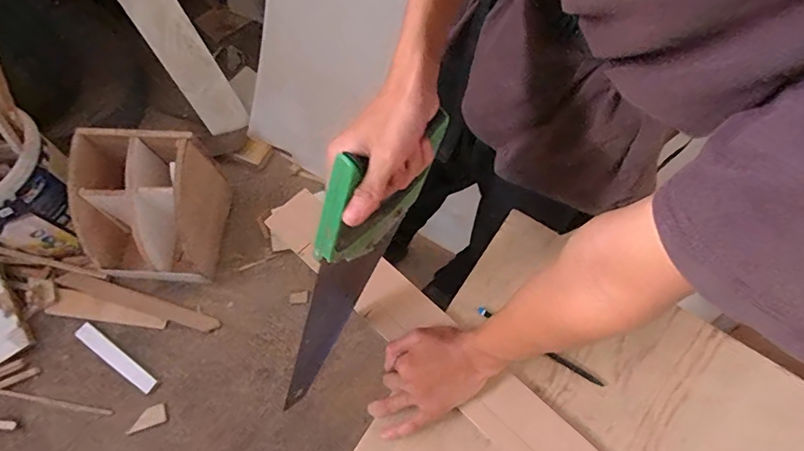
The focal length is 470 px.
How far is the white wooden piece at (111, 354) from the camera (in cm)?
128.2
